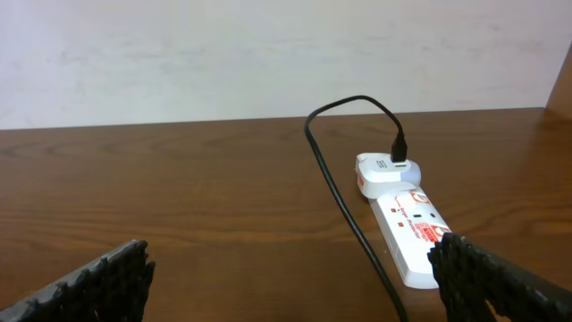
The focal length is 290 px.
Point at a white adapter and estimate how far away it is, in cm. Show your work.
Pixel: (412, 224)
Opposite edges: (380, 229), (431, 205)
Apparent span = √((431 − 380)² + (229 − 205)²) = 56 px
Actual span ≈ 6.2 cm
Depth = focal length × actual span / apparent span = 290 × 6.2 / 56 = 32.1 cm
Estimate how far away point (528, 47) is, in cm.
55.3
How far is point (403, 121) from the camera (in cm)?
57.2
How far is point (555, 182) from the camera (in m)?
0.388
